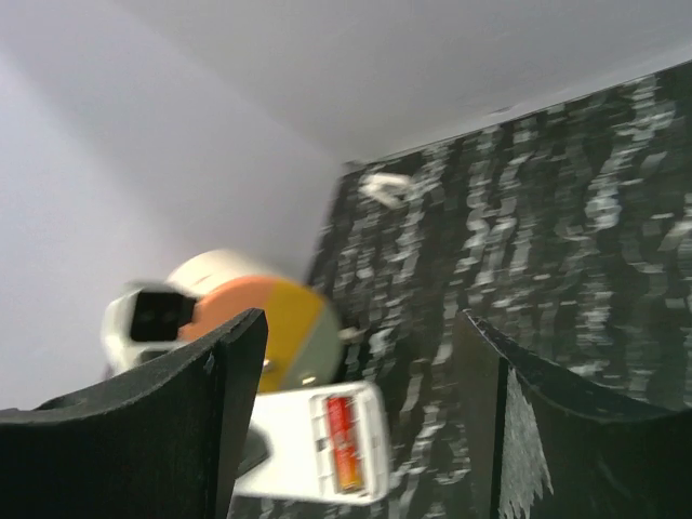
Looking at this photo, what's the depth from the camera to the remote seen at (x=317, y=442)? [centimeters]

That's 23.0 cm.

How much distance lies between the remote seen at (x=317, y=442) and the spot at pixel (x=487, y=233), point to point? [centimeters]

Just about 45.2 cm.

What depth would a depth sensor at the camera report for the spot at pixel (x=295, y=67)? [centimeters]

Approximately 77.3 cm.

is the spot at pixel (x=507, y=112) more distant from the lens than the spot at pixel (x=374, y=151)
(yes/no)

No.

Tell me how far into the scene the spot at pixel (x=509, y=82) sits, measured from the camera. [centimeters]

Somewhere near 64.4 cm.

